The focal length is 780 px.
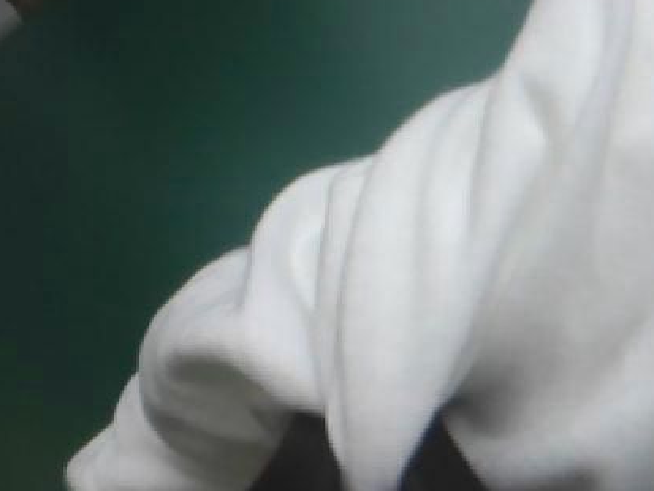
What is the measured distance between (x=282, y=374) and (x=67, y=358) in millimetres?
379

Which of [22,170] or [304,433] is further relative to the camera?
[22,170]

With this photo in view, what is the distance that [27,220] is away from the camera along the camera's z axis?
1.675 ft

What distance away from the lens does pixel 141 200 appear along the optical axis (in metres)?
0.489

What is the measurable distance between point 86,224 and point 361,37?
0.679 ft

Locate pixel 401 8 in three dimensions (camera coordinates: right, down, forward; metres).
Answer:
(0.047, -0.149, 0.488)

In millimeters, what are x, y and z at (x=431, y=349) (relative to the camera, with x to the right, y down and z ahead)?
(14, 14, 104)

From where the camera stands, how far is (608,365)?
0.118 metres

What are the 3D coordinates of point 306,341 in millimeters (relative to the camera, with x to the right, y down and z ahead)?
(-3, 14, 113)

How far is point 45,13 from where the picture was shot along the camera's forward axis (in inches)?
23.16

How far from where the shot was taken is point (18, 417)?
0.451 meters

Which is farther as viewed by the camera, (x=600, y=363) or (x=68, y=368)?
(x=68, y=368)

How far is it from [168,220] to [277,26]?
14.8cm

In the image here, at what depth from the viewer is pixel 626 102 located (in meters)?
0.118

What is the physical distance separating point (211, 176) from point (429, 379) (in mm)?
392

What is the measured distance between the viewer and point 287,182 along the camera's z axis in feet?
1.512

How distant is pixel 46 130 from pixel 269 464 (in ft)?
1.614

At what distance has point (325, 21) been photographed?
50.3 centimetres

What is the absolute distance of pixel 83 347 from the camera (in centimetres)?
45.8

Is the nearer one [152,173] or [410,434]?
[410,434]

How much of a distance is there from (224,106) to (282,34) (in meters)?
0.062
